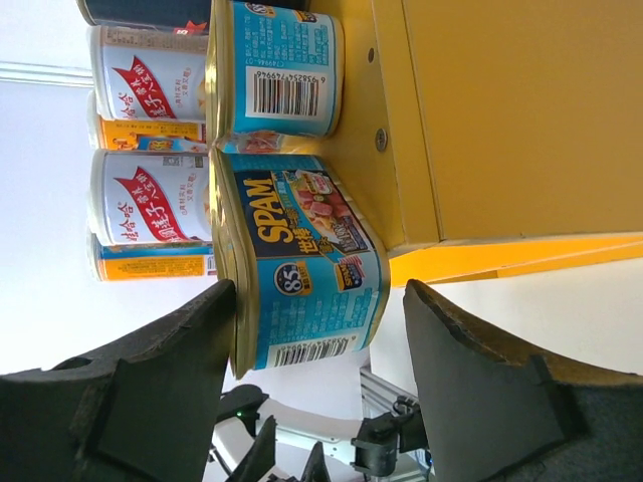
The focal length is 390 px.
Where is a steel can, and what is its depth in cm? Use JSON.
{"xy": [302, 256], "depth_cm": 12.7}
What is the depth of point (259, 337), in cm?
12.5
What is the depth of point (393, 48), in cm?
13.2
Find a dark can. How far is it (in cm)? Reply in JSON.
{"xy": [177, 15], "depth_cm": 19.2}
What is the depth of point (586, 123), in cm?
14.9
